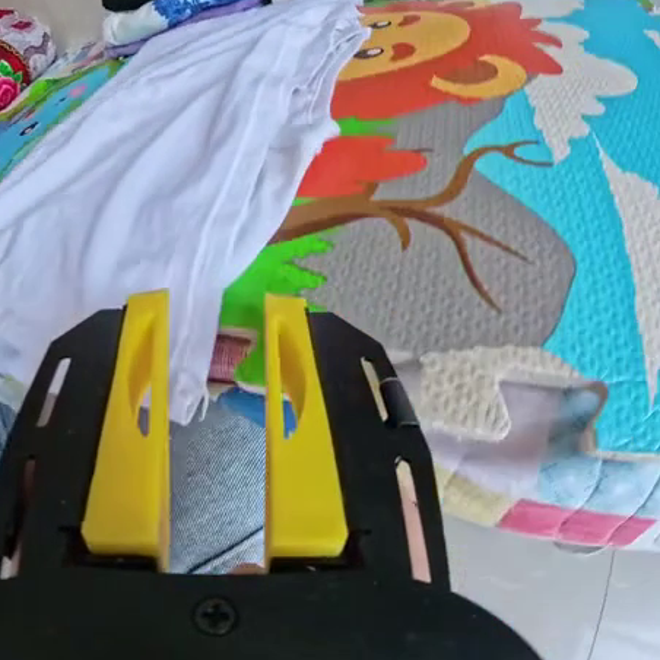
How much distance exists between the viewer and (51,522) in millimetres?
53

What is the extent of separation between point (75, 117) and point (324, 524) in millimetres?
867

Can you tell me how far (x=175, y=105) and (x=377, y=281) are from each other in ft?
1.512

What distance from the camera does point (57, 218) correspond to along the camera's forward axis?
0.437 metres

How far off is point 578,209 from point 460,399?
190mm

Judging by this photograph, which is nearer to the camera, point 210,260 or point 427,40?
point 210,260

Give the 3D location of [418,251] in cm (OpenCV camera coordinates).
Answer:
(6.8, -5.7, 30.9)

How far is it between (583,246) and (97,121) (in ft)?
2.282

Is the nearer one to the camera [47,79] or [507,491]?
[507,491]

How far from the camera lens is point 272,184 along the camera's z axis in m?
0.375

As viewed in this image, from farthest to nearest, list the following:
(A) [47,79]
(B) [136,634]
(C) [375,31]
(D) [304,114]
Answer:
(A) [47,79] → (C) [375,31] → (D) [304,114] → (B) [136,634]

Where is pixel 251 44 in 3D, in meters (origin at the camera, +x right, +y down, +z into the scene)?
(-0.107, -0.484, 0.588)

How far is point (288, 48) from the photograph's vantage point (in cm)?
55.0

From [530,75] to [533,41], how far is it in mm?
115

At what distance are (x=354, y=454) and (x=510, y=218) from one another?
290mm

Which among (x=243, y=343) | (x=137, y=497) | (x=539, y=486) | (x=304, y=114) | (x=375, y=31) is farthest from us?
(x=375, y=31)

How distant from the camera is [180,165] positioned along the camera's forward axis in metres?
0.434

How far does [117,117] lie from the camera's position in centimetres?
54.9

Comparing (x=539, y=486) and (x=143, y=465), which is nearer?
(x=143, y=465)

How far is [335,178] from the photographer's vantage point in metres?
0.372

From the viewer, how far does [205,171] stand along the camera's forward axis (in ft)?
1.351

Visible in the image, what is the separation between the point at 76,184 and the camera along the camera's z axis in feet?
1.534

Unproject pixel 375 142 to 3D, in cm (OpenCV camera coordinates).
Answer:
(5.3, -18.5, 39.2)
